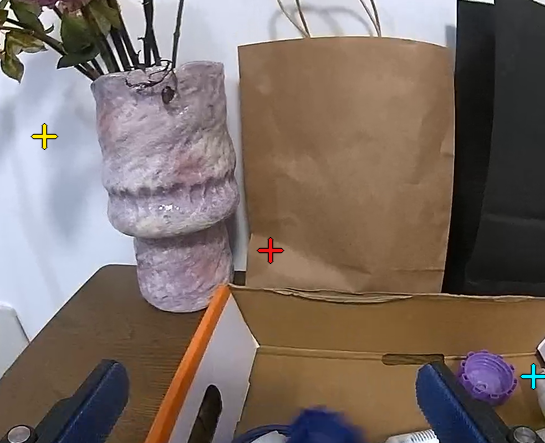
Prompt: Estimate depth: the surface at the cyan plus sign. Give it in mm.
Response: 197 mm

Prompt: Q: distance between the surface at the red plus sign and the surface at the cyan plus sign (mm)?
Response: 279 mm

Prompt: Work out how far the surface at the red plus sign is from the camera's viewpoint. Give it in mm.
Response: 347 mm

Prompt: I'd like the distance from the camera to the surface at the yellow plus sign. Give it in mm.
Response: 397 mm

